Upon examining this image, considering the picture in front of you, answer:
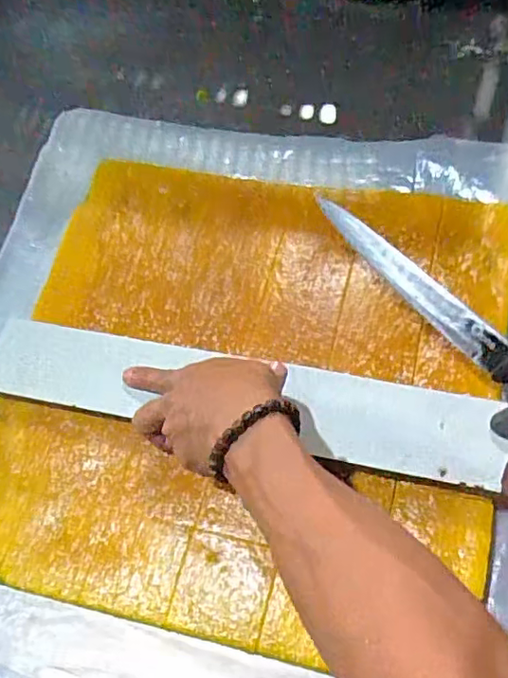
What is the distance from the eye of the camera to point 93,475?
0.488m

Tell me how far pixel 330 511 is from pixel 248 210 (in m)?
0.399

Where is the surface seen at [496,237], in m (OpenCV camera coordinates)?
(0.226, -0.094, 0.553)

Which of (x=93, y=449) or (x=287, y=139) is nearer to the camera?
(x=93, y=449)

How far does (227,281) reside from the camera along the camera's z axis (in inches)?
22.37

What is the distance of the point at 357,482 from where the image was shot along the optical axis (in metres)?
0.454

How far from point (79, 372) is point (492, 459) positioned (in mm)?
341

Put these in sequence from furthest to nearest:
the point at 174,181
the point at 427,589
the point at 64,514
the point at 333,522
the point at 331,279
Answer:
1. the point at 174,181
2. the point at 331,279
3. the point at 64,514
4. the point at 333,522
5. the point at 427,589

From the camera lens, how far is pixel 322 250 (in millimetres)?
570

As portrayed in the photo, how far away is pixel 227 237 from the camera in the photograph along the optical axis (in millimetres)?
603

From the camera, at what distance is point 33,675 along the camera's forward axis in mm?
441

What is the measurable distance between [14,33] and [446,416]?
0.641 meters

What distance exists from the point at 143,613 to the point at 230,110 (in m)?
0.584

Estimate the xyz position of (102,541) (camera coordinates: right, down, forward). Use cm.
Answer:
(-12.1, 16.2, 46.1)

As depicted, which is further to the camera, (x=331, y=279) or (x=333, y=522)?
(x=331, y=279)

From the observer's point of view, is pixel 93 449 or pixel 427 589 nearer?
pixel 427 589

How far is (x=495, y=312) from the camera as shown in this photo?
20.76 inches

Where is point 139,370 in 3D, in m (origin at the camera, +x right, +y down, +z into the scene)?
(-0.095, 0.027, 0.496)

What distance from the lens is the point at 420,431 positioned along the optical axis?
0.442 metres

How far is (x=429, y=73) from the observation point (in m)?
0.772

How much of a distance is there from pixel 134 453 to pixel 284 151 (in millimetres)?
381

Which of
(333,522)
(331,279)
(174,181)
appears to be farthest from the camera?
(174,181)
